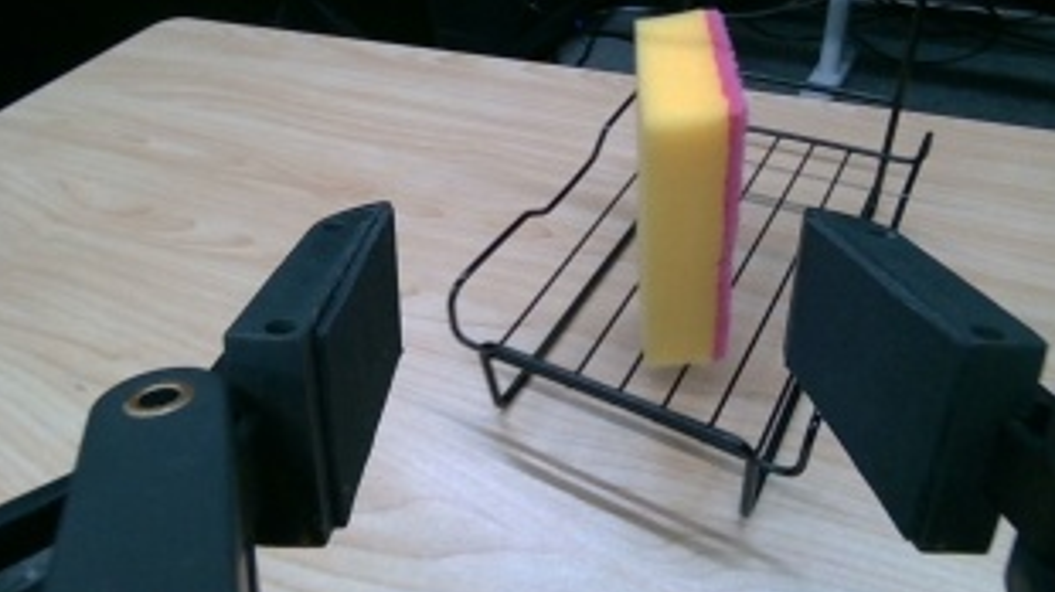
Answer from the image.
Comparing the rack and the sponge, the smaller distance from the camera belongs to the sponge.
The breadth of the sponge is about 3.0 cm.
